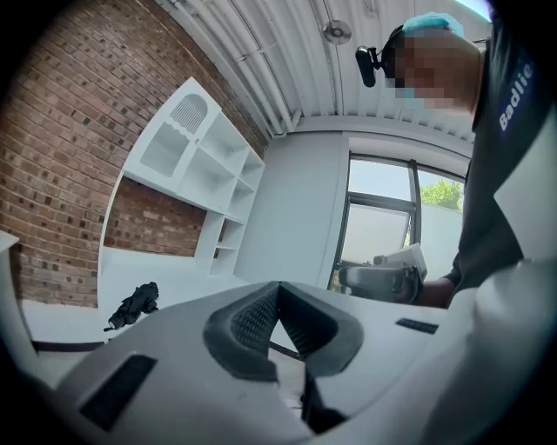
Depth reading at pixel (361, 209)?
5.0 feet
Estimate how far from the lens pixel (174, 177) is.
1.9 feet
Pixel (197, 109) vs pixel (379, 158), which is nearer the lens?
pixel (197, 109)
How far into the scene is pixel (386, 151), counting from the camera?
4.7 feet
